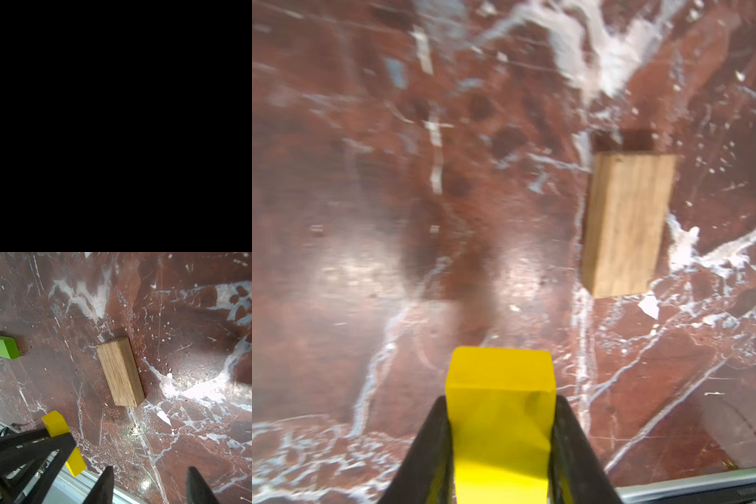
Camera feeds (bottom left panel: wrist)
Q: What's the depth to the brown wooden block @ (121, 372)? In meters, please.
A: ~0.16 m
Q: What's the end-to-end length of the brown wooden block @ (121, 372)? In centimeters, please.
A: ~6 cm
